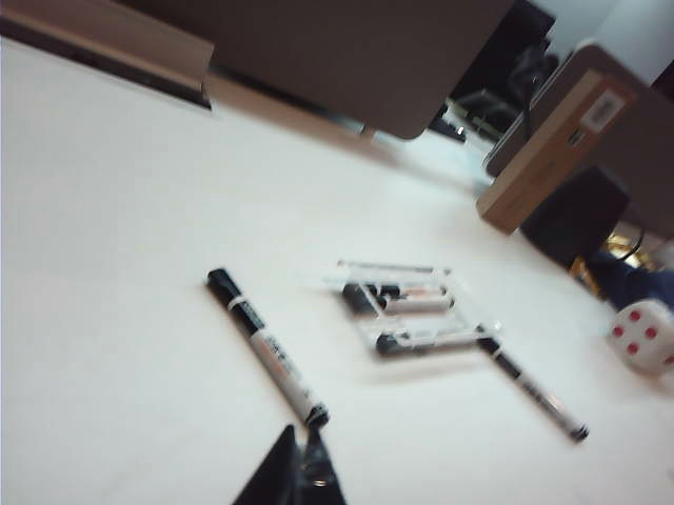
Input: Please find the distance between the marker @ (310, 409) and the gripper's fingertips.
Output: 22.8 centimeters from the fingertips.
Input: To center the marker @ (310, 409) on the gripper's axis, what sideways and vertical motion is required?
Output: The gripper should go 1.6 centimeters to the left and 16.2 centimeters down.
